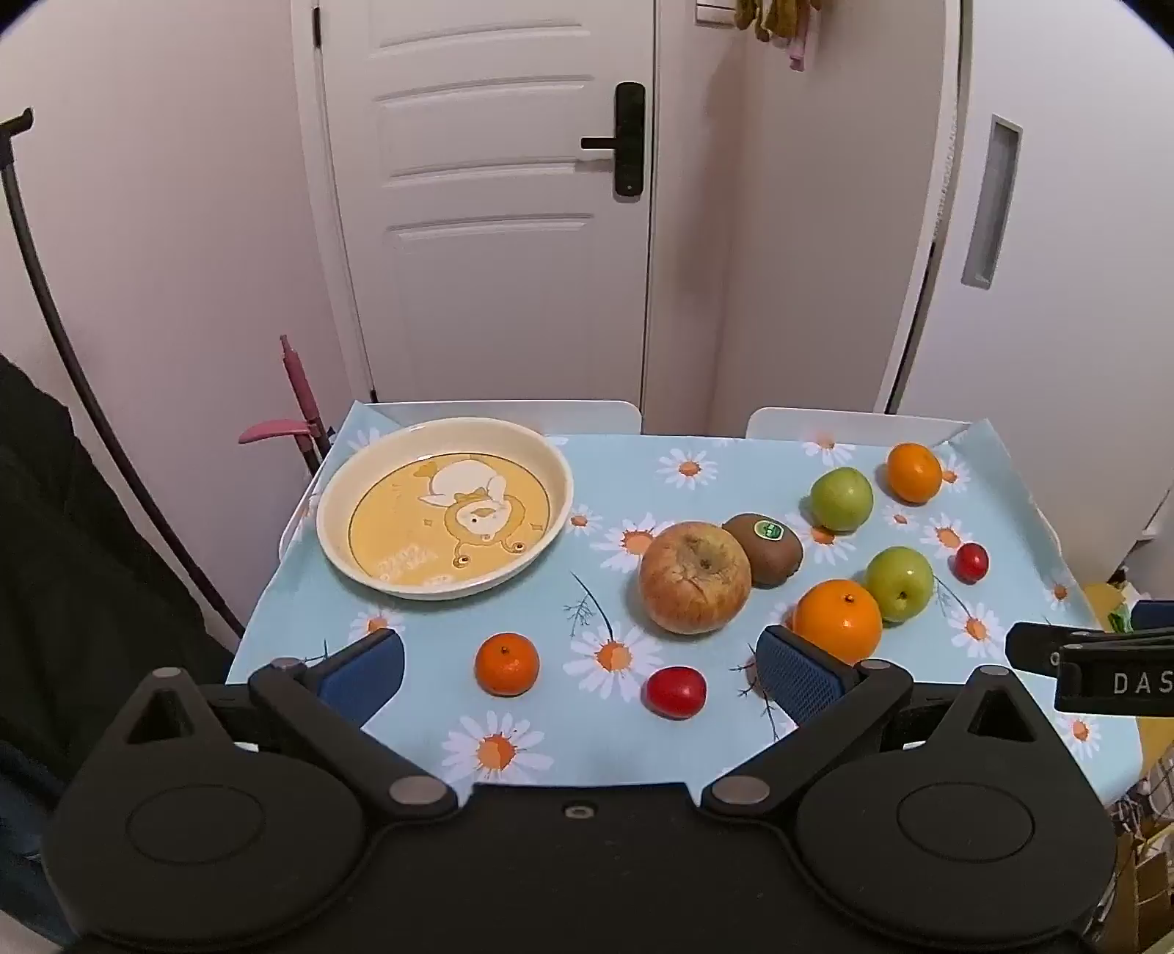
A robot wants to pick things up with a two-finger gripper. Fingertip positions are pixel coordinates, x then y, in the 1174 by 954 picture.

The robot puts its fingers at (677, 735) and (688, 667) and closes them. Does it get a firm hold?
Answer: Yes

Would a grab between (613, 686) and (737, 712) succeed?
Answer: Yes

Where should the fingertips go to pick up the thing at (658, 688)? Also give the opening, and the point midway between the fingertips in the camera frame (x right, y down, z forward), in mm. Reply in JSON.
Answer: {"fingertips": [[632, 656], [722, 743]], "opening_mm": 80, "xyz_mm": [57, 114, 312]}

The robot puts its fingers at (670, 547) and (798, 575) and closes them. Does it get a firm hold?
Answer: No

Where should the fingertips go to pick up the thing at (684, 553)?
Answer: [[625, 572], [762, 603]]

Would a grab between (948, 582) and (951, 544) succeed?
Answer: No

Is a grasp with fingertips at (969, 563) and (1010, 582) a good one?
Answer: No

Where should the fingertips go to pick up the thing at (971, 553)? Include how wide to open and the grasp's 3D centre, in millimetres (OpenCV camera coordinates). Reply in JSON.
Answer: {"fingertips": [[946, 556], [988, 577]], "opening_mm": 46, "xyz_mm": [328, 50, 380]}

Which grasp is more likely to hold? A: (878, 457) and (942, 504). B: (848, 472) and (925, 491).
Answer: A

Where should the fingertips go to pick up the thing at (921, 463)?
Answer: [[873, 468], [947, 493]]

